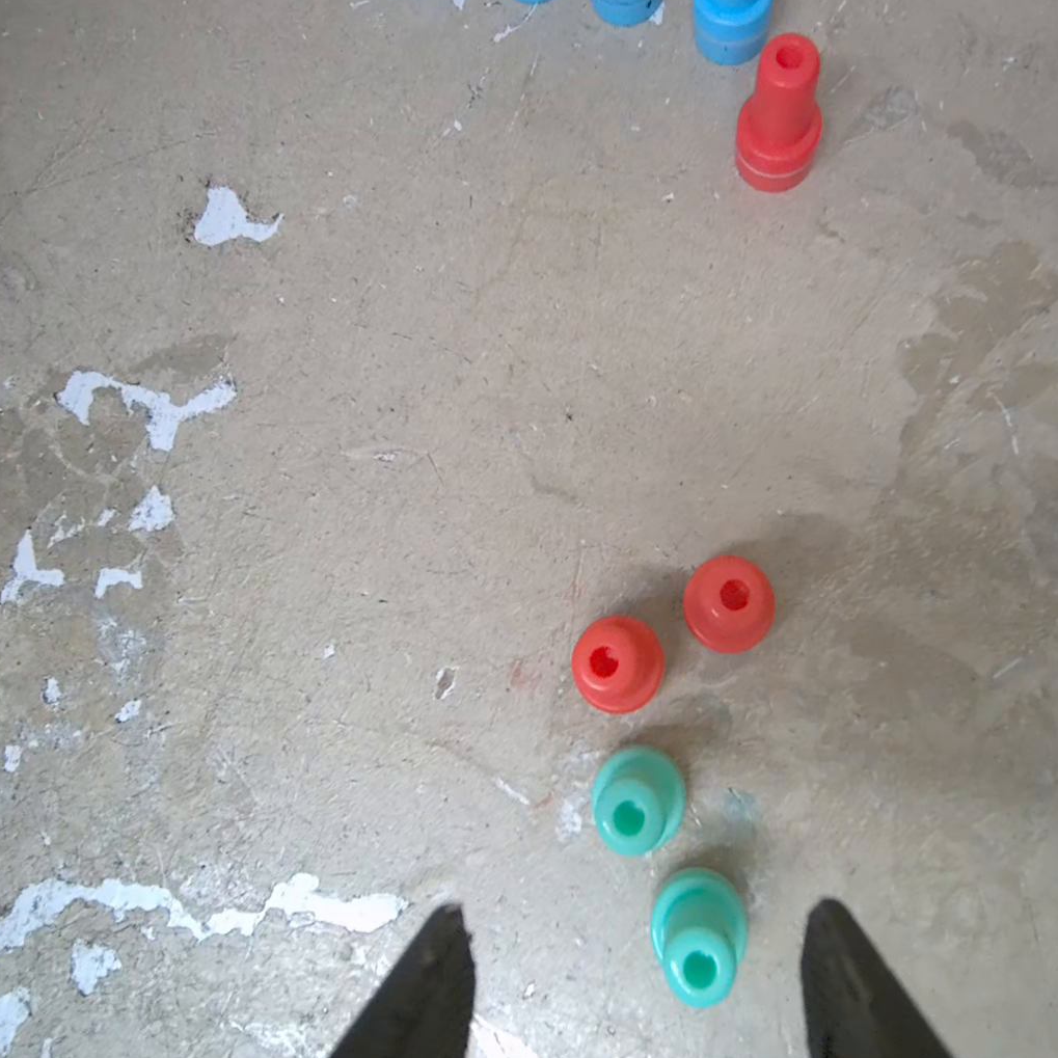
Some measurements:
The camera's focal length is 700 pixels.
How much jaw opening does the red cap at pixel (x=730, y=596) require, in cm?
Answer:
~2.4 cm
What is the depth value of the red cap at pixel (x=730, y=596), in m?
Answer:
~0.182 m
